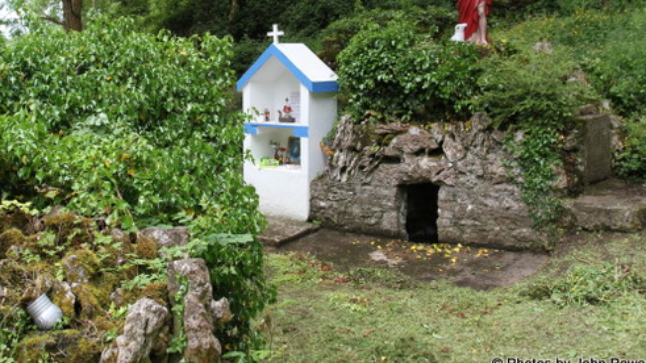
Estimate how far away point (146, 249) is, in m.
3.318
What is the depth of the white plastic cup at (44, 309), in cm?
287.1
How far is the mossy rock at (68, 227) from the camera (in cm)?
356.4
